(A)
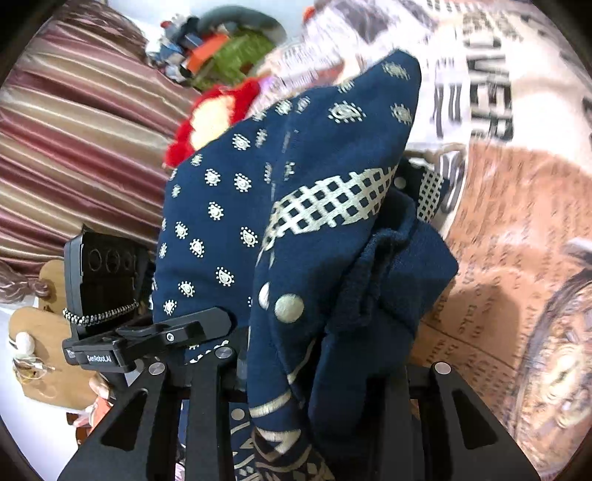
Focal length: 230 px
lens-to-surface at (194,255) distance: 131 mm
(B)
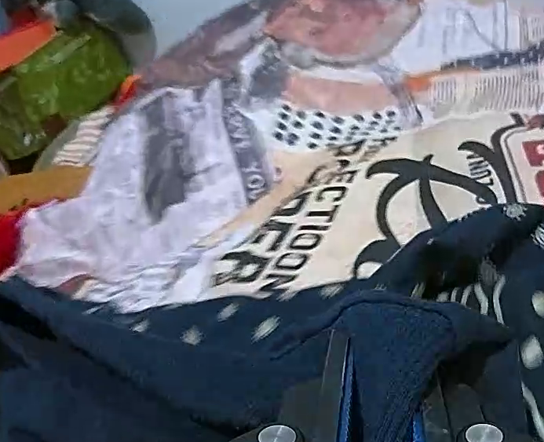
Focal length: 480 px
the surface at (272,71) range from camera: 494 mm
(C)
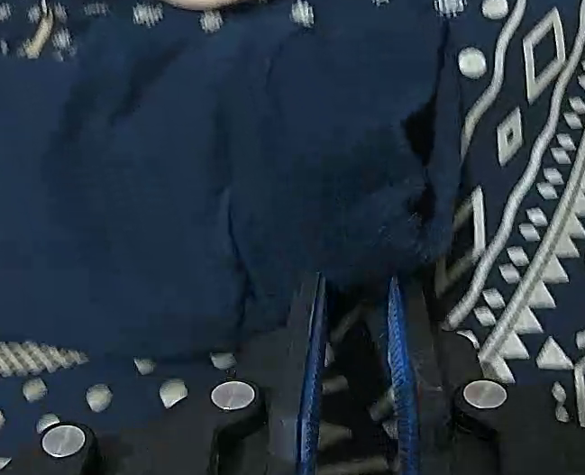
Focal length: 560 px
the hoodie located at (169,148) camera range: 165 mm
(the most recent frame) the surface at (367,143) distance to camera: 128 mm
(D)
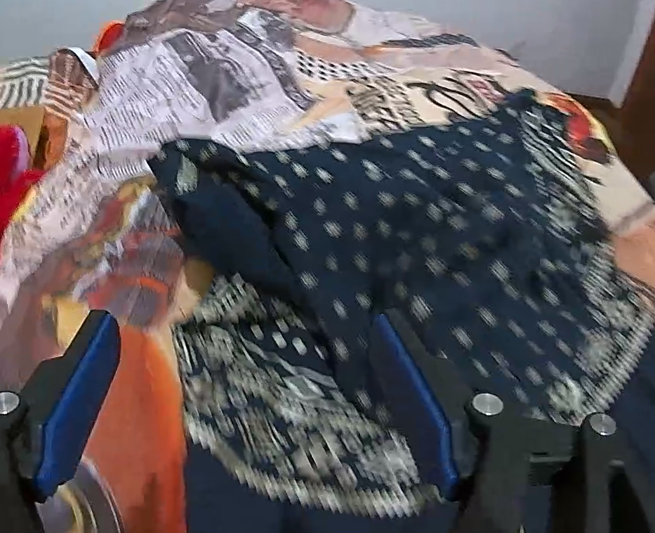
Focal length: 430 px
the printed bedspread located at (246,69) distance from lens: 524 mm
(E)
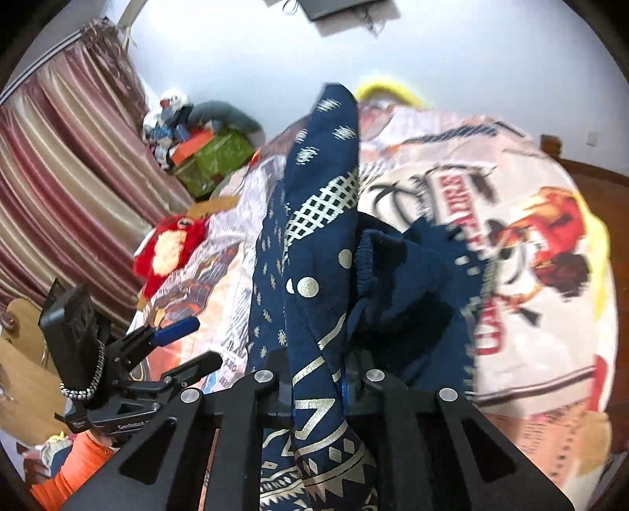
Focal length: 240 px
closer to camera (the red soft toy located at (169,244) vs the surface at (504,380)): the surface at (504,380)
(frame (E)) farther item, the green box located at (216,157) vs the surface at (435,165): the green box located at (216,157)
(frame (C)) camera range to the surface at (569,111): 140 mm
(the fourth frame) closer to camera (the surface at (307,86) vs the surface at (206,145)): the surface at (206,145)
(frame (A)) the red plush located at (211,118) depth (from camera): 407 mm
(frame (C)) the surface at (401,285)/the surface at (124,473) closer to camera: the surface at (124,473)
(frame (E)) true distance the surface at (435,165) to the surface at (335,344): 353 mm
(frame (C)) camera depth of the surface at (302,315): 103 mm
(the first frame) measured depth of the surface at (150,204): 1287 mm
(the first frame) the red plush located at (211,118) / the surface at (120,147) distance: 1217 mm
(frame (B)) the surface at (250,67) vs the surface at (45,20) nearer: the surface at (250,67)
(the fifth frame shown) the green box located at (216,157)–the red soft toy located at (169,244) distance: 1005 mm
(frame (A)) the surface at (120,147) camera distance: 1028 mm
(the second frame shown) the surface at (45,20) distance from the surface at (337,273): 1495 mm
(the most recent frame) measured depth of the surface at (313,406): 75 mm
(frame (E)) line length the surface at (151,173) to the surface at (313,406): 1945 mm
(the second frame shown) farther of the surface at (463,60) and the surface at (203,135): the surface at (203,135)
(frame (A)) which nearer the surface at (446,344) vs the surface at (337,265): the surface at (337,265)
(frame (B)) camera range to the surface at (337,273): 266 mm
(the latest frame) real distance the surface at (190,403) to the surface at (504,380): 235 mm
